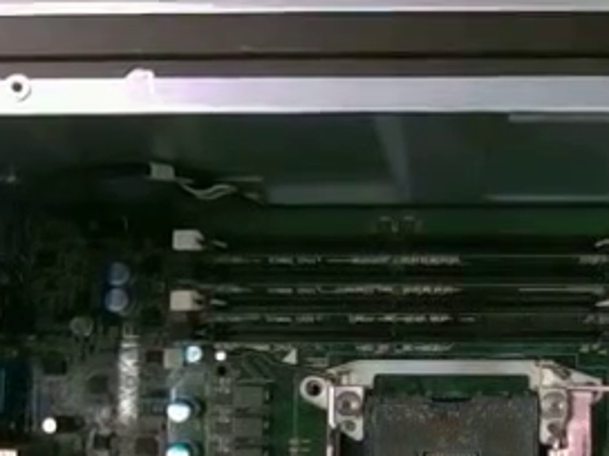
In this image, the depth of the surface at x=569, y=285 is roughly 294 mm.
Out of the surface at x=57, y=193 and the surface at x=554, y=108, closest to the camera is the surface at x=554, y=108.
When the surface at x=379, y=356 and the surface at x=135, y=39 are compared by distance to the camera, the closer is the surface at x=135, y=39.
The surface at x=34, y=452 appears at a camera distance of 308 mm.
The estimated distance from the surface at x=379, y=356 to the surface at x=569, y=285 is 69 mm.
Straight-line distance, the surface at x=135, y=39 to the surface at x=57, y=193: 132 mm.
